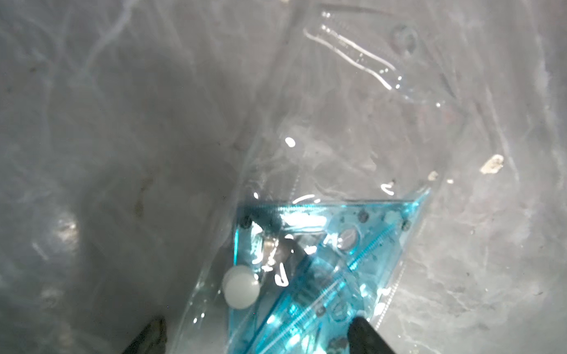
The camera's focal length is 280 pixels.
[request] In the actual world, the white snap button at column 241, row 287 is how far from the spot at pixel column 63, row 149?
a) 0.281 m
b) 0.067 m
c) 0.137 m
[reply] b
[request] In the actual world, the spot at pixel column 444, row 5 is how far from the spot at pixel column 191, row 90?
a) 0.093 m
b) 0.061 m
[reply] a
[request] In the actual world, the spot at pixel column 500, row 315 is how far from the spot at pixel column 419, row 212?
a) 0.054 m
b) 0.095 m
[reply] b
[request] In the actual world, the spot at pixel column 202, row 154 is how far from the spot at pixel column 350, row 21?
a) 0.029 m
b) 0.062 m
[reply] b
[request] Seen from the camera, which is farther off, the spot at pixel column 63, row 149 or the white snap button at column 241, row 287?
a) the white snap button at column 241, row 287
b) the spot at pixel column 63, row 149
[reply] a
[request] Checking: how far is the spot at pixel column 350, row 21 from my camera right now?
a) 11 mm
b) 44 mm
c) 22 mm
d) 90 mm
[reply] d
